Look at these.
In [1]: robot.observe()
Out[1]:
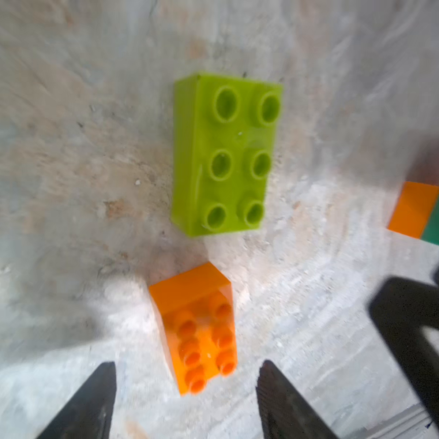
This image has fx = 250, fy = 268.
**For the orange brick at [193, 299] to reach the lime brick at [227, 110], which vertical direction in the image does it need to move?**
up

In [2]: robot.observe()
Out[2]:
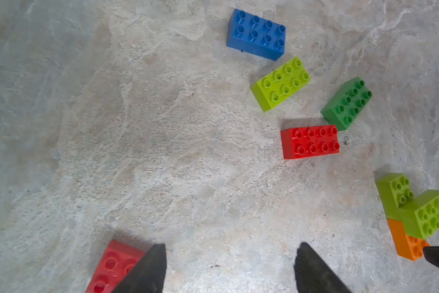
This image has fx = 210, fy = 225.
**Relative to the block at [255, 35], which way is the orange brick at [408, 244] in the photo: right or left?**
right

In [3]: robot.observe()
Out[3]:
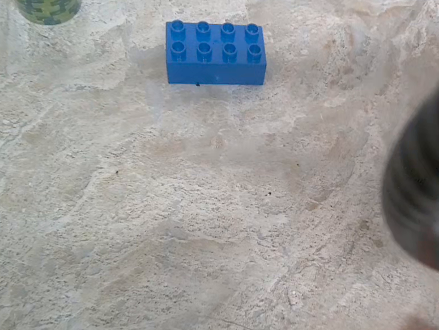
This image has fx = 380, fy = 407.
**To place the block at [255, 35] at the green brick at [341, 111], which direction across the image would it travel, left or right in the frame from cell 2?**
right

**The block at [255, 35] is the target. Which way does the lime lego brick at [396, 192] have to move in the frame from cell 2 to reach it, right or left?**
left

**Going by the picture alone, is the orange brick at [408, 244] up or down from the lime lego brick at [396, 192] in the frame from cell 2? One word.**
down

